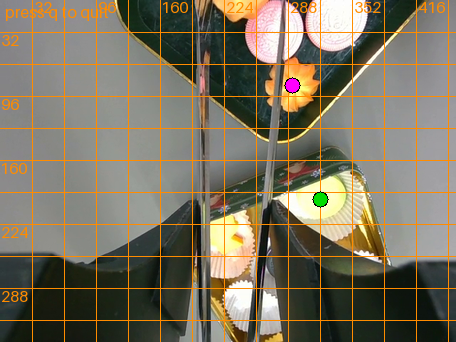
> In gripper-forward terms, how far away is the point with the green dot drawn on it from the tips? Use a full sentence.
For the fingertips to be even with the point with the green dot drawn on it, the arm must advance 6.5 cm.
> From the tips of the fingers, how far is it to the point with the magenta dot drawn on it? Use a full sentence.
The point with the magenta dot drawn on it is located 12.5 cm from the end effector's fingertips.
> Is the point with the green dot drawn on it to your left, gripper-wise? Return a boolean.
False
